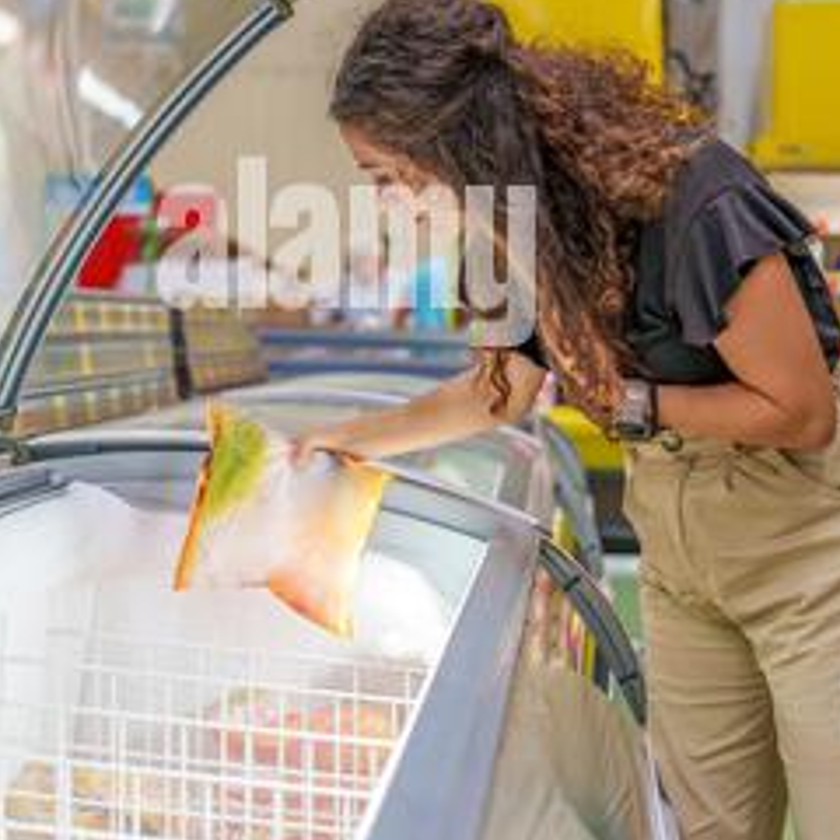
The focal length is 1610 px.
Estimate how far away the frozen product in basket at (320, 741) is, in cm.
167.8
